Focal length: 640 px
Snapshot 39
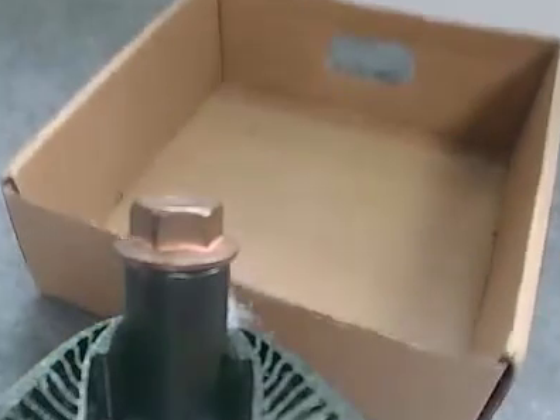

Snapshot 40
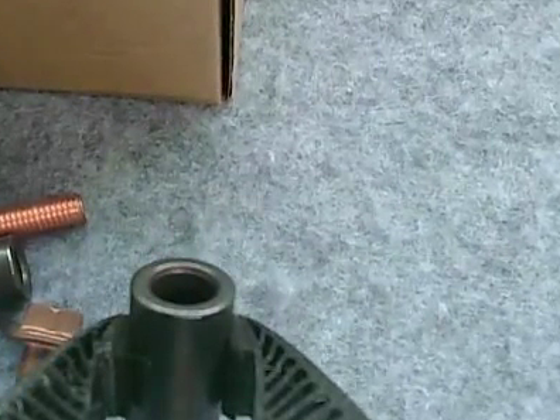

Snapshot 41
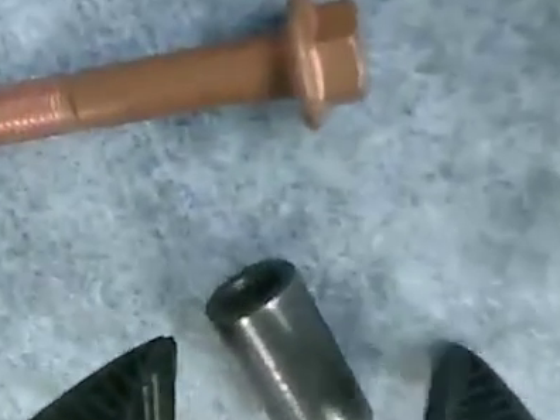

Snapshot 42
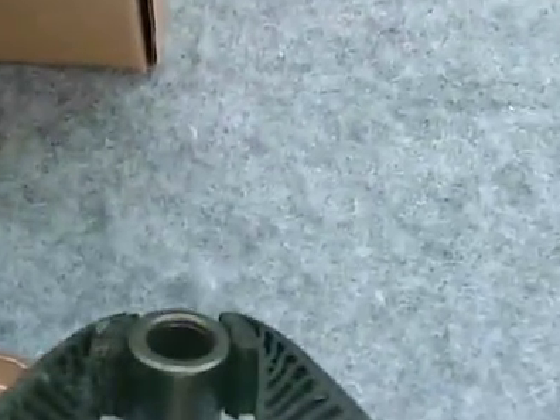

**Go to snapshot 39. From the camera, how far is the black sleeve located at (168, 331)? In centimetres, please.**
11

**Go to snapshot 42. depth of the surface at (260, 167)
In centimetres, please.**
17

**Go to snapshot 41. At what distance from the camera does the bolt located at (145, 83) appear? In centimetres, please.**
10

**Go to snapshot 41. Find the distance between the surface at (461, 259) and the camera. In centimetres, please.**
12

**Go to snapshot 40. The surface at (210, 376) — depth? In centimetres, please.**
12

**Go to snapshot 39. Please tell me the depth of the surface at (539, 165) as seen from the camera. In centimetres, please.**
27

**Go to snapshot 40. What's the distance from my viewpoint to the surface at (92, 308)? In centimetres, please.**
17

